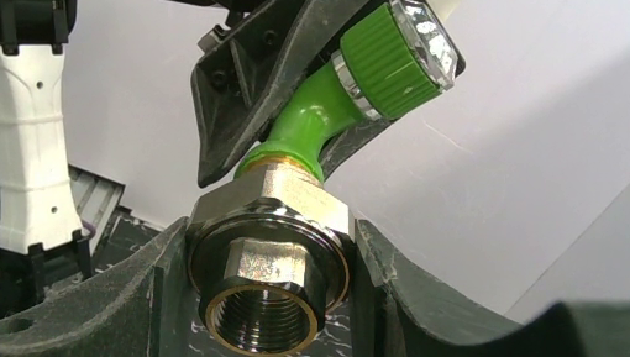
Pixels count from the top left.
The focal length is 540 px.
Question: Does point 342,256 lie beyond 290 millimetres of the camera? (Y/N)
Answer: N.

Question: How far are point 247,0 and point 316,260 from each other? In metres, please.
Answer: 0.24 metres.

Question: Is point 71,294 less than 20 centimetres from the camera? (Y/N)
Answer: Y.

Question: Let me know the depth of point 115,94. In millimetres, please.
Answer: 779 millimetres.

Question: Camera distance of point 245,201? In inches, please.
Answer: 5 inches.

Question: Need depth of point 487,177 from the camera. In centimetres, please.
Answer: 88 centimetres.

